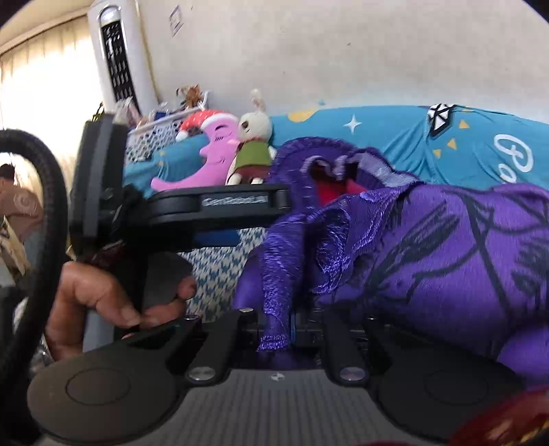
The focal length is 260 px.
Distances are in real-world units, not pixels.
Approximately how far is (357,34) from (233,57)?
53.5cm

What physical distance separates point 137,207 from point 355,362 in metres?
0.134

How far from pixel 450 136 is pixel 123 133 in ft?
1.620

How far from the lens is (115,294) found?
12.3 cm

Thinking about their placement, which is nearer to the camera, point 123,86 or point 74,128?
point 123,86

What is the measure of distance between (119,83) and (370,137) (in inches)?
60.00

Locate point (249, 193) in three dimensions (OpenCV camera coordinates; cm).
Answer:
(-1.6, -2.5, 14.3)

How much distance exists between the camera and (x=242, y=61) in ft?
2.585

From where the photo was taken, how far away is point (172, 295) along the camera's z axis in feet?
0.540

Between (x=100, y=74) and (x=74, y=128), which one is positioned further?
(x=74, y=128)

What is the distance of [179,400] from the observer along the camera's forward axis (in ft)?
0.148

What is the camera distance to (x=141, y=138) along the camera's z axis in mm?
770

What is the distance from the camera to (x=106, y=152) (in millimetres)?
115

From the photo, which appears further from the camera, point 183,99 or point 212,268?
point 183,99

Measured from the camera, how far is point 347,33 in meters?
0.484

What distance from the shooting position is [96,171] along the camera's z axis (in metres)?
0.112

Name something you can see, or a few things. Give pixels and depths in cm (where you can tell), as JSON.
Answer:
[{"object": "tower air conditioner", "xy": [118, 55], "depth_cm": 104.6}, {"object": "seated person", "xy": [17, 202]}, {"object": "purple garment", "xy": [429, 247]}]

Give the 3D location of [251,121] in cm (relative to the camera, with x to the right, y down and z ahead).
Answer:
(-7.3, -32.5, 66.2)
